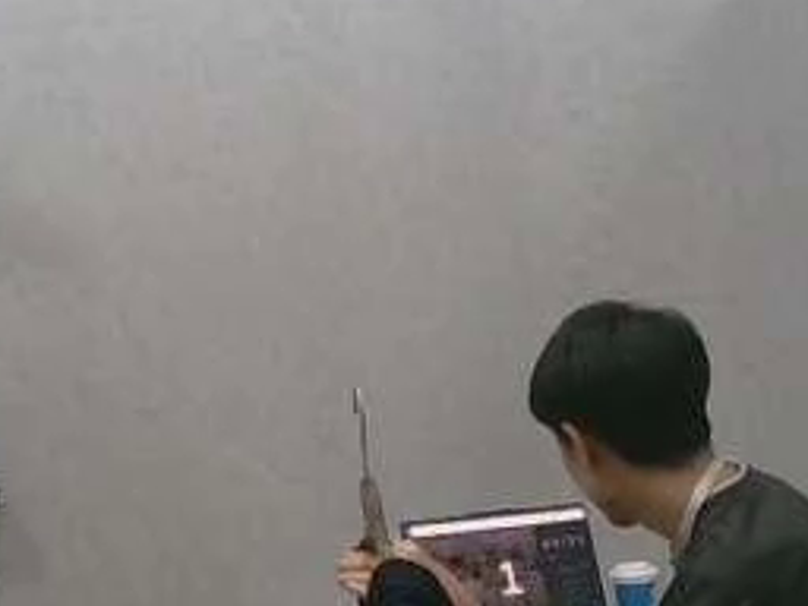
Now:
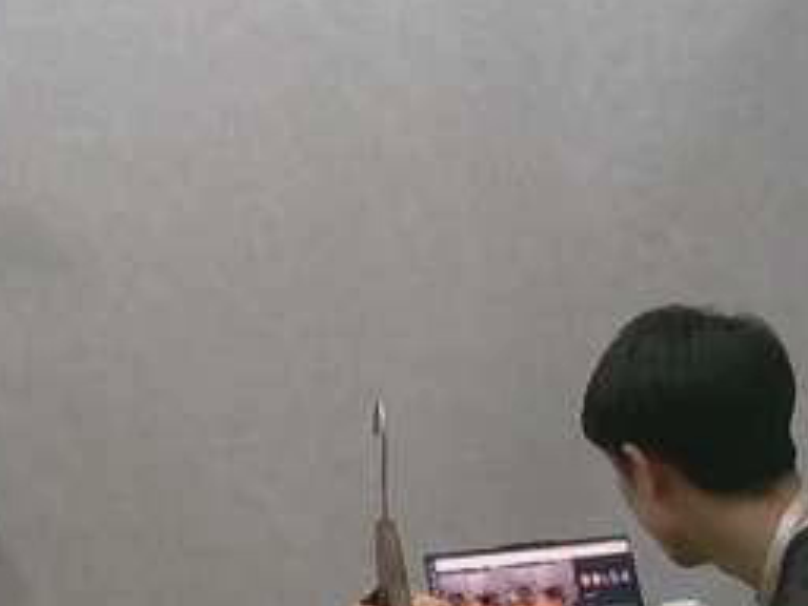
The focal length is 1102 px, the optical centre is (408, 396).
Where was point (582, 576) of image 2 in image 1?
[542, 540]
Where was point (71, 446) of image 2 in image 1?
[81, 426]
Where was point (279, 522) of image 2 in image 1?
[270, 494]
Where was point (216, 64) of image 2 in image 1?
[209, 77]
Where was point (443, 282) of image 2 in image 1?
[417, 275]
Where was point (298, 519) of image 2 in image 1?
[287, 491]
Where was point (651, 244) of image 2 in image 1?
[607, 239]
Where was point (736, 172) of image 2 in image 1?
[685, 172]
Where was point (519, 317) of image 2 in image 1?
[486, 306]
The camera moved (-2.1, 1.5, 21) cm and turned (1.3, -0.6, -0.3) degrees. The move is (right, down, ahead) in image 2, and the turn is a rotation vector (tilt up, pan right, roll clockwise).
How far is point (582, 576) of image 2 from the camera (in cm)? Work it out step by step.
Match in image 1: (542, 540)
Lens distortion: small
With the camera's turn undone = (542, 540) rotated by (-1.3, 0.6, 0.3) degrees = (553, 566)
Disparity in x = 553 − 582 = -29 px
Pixels from centre = 553 − 408 = 145 px
Depth = (focal length × move right − pixels from centre × move ahead) / disparity = (1102 × (-2.1) − 145 × 21) / (-29) = (-2314.2 − 3045) / (-29) = -5359.2 / (-29) = 184.8 cm
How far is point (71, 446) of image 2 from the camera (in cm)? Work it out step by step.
Match in image 1: (81, 426)
Lens distortion: small
With the camera's turn undone = (81, 426) rotated by (-1.3, 0.6, 0.3) degrees = (93, 449)
Disparity in x = 93 − 71 = 22 px
Pixels from centre = 93 − 408 = -315 px
Depth = (focal length × move right − pixels from centre × move ahead) / disparity = (1102 × (-2.1) − (-315) × 21) / 22 = (-2314.2 − (-6615)) / 22 = 4300.8 / 22 = 195.5 cm
